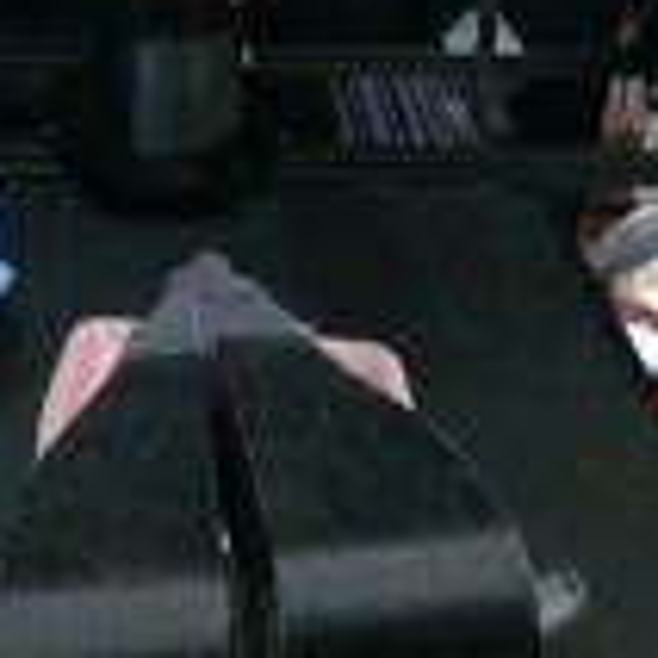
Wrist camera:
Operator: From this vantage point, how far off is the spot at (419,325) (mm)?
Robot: Roughly 665 mm
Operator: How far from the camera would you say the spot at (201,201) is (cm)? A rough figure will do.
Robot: Roughly 72 cm
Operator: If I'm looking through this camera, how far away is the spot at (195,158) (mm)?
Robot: Roughly 724 mm
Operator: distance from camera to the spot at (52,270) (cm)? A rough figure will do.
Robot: Roughly 65 cm
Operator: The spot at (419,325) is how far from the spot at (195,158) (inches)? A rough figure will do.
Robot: Roughly 8 in
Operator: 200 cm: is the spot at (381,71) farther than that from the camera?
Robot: No
